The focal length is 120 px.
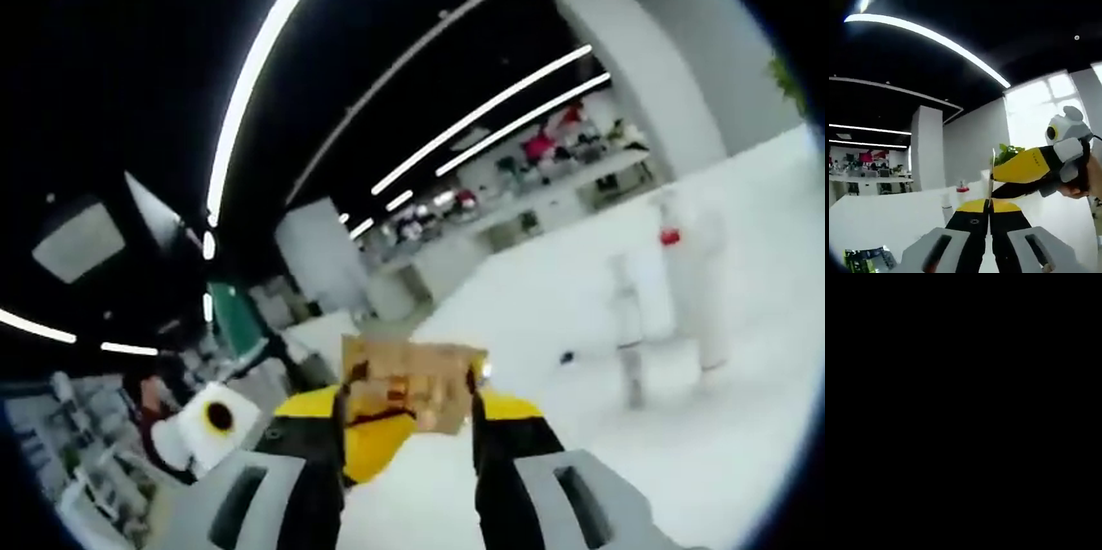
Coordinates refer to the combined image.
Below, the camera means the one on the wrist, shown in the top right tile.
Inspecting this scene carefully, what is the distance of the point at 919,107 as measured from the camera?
9.578 feet

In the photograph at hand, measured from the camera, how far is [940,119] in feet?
10.516

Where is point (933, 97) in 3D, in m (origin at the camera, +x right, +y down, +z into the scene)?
(-0.785, -0.919, 2.702)

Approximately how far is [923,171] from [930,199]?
2038 millimetres

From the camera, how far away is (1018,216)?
6.6 cm

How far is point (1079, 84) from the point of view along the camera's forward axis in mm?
1446

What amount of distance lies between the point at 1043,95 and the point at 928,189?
328.0cm

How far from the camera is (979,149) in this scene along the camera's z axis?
9.773 ft

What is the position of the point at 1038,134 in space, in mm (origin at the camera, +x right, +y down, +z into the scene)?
(1405, -54, 2031)

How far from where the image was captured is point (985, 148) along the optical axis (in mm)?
2852

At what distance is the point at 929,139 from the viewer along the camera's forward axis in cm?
287.9

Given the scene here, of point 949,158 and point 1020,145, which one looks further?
point 949,158

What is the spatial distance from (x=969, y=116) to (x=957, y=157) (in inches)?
47.74

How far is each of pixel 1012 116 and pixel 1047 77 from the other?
4.181 ft

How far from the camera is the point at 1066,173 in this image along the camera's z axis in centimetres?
8.8

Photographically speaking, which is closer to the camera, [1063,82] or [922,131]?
[1063,82]
